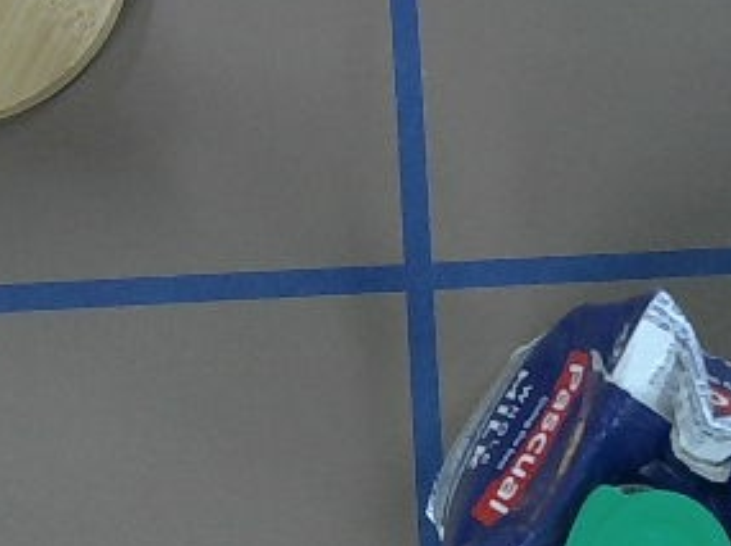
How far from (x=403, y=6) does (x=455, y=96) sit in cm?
4.0

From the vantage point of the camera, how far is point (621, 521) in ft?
0.747

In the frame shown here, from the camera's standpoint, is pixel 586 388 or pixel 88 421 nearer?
pixel 586 388

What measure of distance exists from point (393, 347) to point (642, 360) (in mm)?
209

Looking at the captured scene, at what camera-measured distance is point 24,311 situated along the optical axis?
437 mm

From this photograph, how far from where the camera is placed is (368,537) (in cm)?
42.1

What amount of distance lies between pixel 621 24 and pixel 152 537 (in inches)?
9.99

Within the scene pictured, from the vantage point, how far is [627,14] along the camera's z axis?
1.463 ft

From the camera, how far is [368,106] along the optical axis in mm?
444

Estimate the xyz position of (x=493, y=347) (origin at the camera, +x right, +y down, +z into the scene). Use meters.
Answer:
(0.046, 0.027, 0.430)

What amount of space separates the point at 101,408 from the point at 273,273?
7.7 cm

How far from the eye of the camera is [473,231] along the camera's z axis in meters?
0.436

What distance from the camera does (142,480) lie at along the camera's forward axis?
427mm

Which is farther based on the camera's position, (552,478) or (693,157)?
(693,157)

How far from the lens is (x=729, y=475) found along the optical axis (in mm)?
238

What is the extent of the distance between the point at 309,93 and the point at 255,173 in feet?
0.118

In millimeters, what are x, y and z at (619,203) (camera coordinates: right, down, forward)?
(94, -26, 436)

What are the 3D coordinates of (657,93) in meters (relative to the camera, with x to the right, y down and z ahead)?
(0.110, -0.067, 0.441)

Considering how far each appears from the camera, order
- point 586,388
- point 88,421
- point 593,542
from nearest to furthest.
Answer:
point 593,542, point 586,388, point 88,421

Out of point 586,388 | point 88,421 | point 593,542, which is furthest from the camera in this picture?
point 88,421

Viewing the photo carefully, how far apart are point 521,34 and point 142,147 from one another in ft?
0.481

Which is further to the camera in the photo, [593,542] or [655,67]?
[655,67]

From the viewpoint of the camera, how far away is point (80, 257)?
17.29 inches
